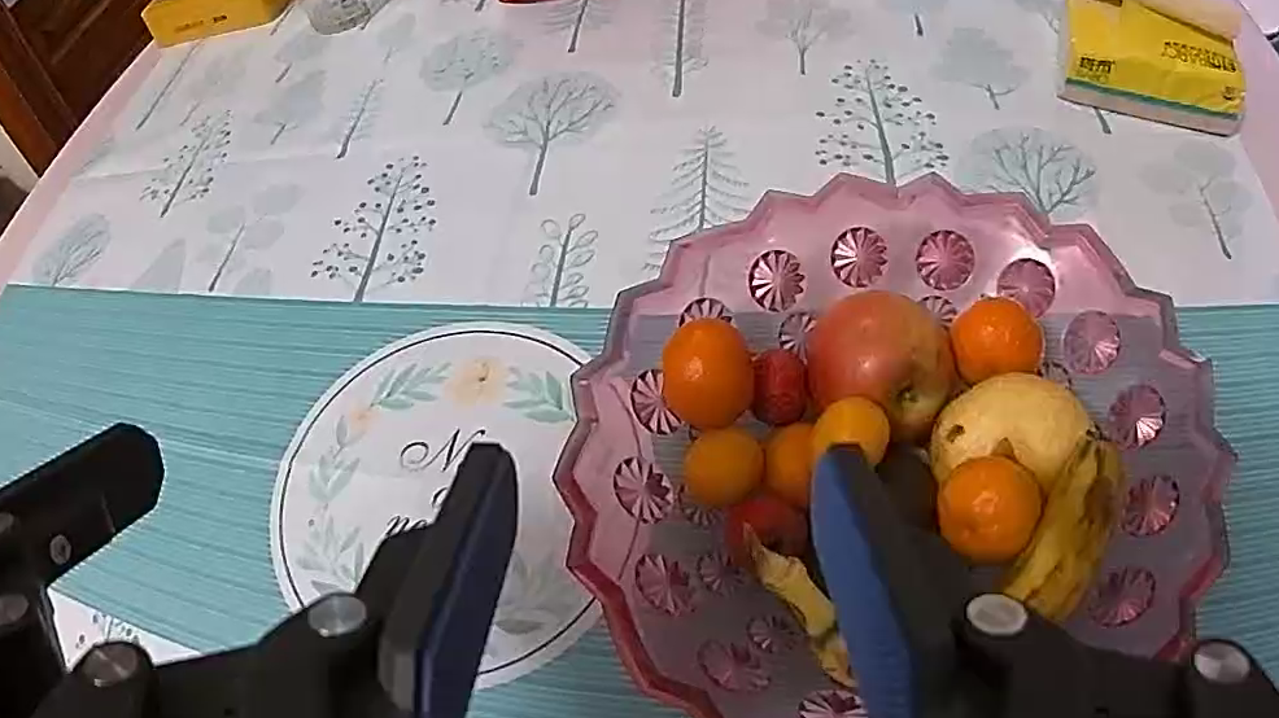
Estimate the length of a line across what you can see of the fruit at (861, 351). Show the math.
True span ~ 6.7 cm
Edges: (811, 333), (953, 386)
Span in pixels = sqrt((953 - 811)**2 + (386 - 333)**2) = 152 px
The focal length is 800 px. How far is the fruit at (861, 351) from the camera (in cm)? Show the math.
Distance from the camera = focal length * true span / span in pixels = 800 * 6.7 / 152 = 35.3 cm
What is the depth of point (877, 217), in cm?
38.0
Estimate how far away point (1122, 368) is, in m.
0.32
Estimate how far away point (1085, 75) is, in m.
0.48
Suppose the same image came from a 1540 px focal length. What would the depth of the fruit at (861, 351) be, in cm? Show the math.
Distance from the camera = focal length * true span / span in pixels = 1540 * 6.7 / 152 = 67.9 cm
